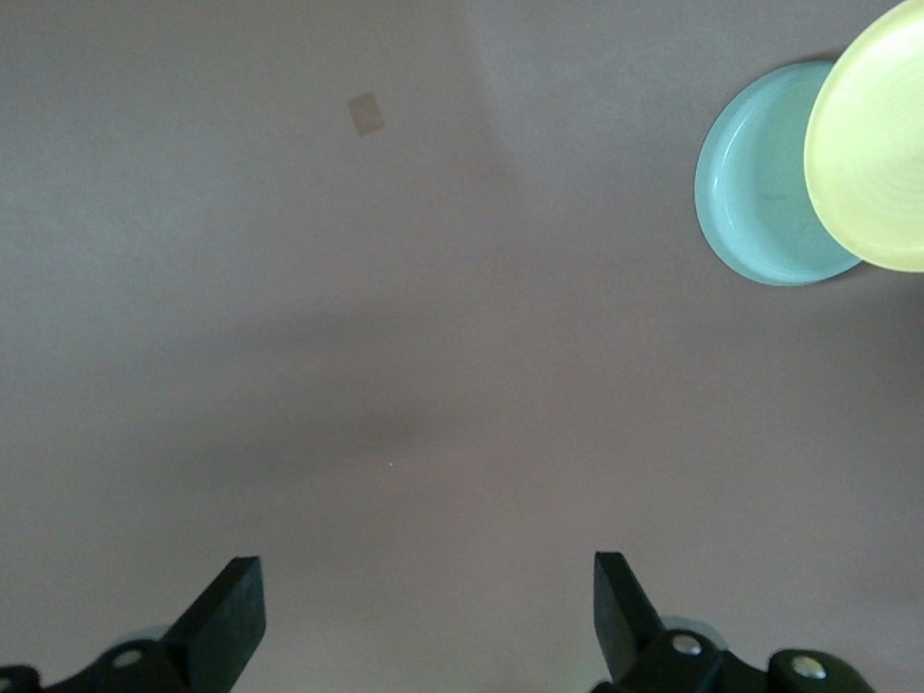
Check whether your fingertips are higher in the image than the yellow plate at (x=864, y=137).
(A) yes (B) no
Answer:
(B)
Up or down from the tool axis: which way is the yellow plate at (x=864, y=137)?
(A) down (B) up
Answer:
(B)
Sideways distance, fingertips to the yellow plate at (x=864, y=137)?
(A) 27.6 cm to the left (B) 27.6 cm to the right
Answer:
(B)
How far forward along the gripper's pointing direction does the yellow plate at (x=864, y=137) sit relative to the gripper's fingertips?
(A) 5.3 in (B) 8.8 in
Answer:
(B)
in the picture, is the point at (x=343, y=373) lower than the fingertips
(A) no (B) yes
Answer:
(A)
